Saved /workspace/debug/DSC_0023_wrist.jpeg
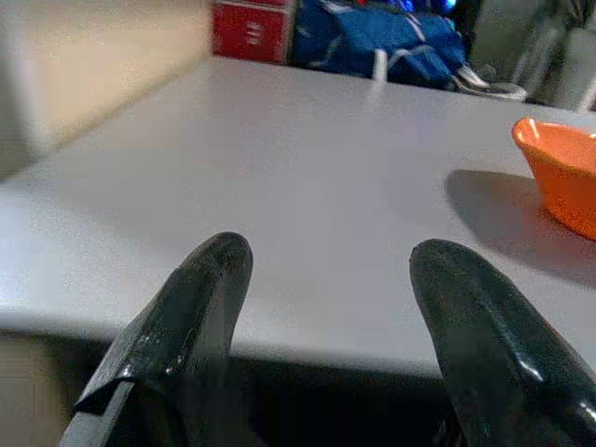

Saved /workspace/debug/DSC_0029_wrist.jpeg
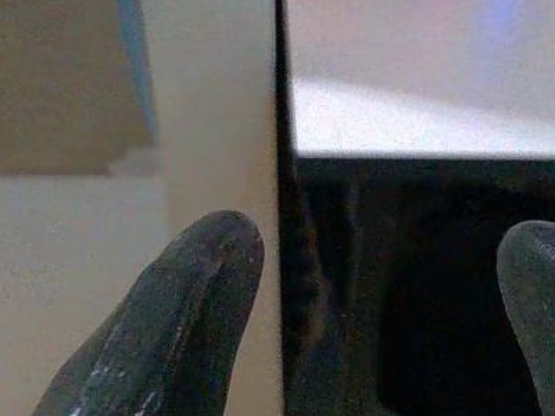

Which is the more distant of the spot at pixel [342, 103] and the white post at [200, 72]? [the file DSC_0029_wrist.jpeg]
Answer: white post at [200, 72]
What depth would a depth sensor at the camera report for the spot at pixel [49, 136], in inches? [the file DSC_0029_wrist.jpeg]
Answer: 16.8
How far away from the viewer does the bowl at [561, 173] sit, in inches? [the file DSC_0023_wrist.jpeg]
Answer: 11.2
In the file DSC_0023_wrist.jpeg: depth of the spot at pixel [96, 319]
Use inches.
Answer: 7.1
